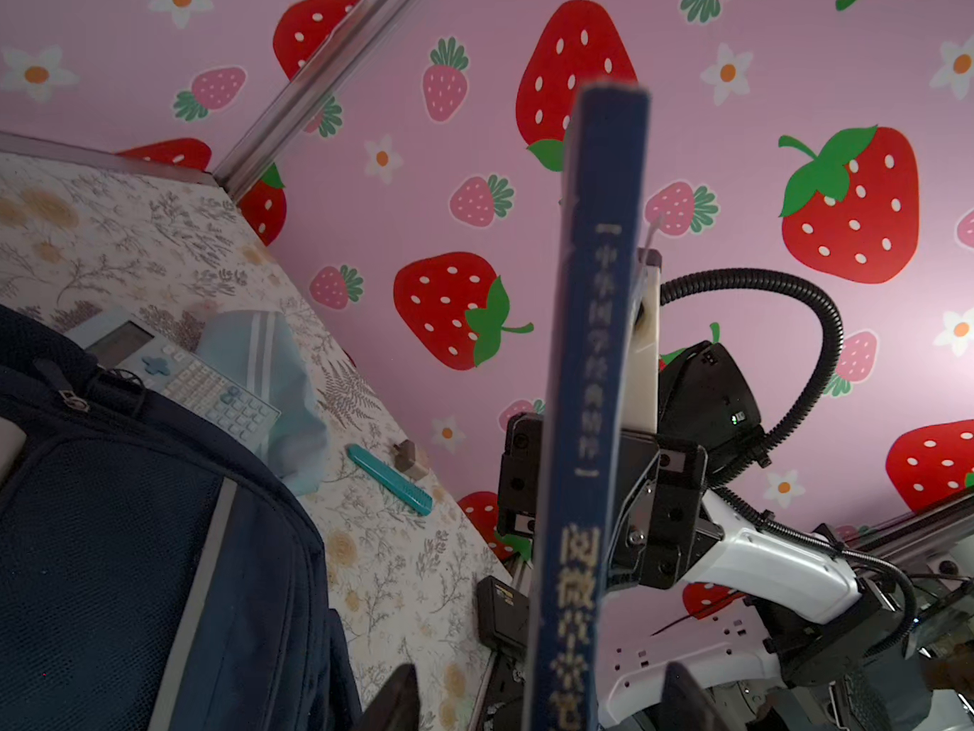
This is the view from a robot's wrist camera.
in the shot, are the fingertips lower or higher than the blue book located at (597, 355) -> In the shot, the fingertips appear lower than the blue book located at (597, 355).
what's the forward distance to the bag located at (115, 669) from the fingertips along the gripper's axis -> About 114 mm.
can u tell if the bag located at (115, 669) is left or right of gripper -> Left, as far as I can tell.
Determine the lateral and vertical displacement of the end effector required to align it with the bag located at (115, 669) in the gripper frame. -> The gripper should go 229 mm left and 143 mm down.
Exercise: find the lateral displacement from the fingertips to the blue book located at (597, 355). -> 8 mm right, approximately.
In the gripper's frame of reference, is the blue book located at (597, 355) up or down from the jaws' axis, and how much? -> Looks like 66 mm up.
